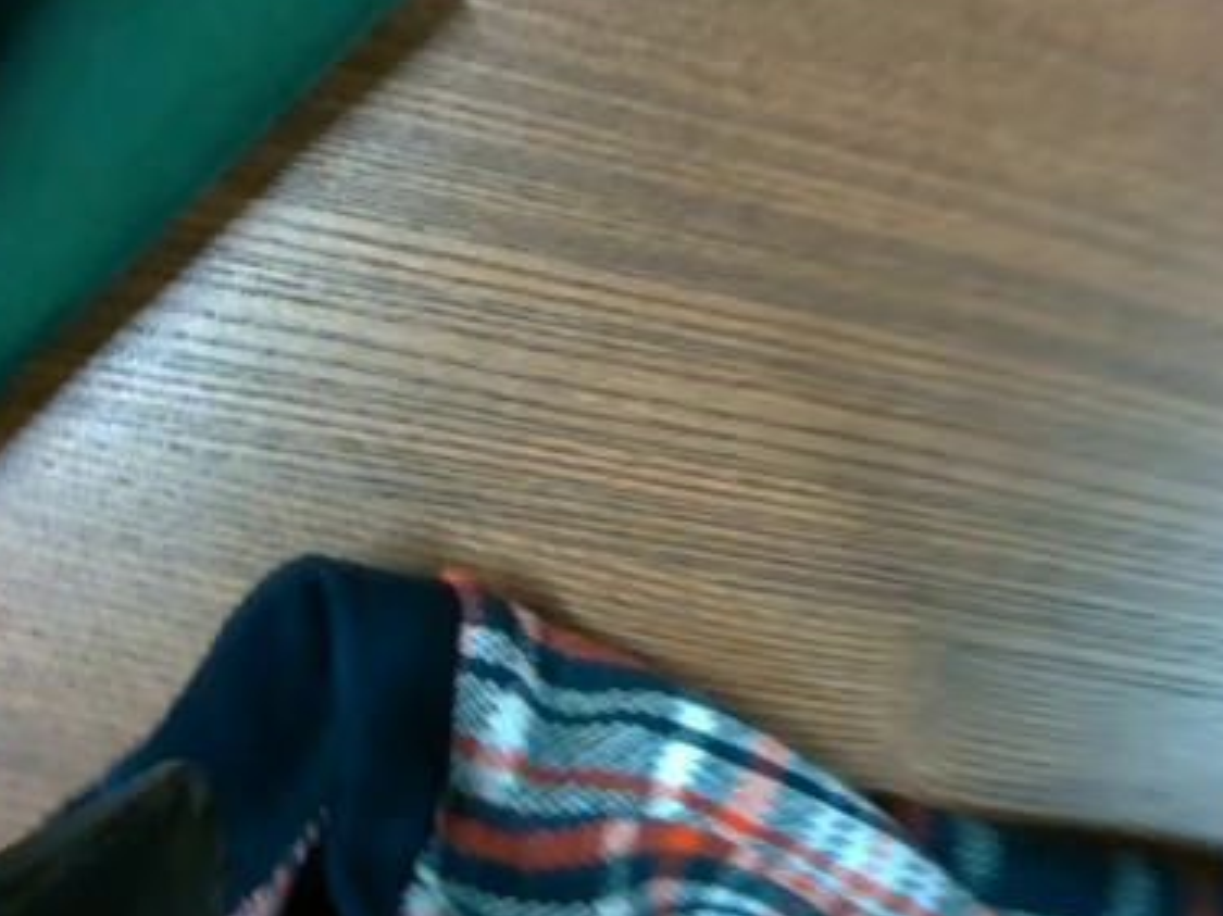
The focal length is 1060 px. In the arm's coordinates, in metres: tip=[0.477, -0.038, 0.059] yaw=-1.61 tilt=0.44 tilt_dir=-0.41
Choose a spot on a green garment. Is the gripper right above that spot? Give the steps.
Green garment: at (8, 34)
Spot straight below the gripper: (656, 640)
Offset right in the image ≈ -0.079 m
Offset up in the image ≈ 0.080 m
Image right, in the arm's axes = (cos(yaw), sin(yaw)) = (cos(-1.61), sin(-1.61)) = (-0.039, -0.999)
Image up, in the arm's axes = (-sin(yaw), cos(yaw)) = (0.999, -0.039)
Move = offset right × image right + offset up × image up = -0.079 × (-0.039, -0.999) + 0.080 × (0.999, -0.039) = (0.083, 0.076) m
Target = tip + move = (0.477, -0.038) + (0.083, 0.076) = (0.560, 0.038) m
Length of the move = √(0.083² + 0.076²) = 0.113 m
Lined up (within 0.02 m)? 0.113 ≥ 0.02, so no
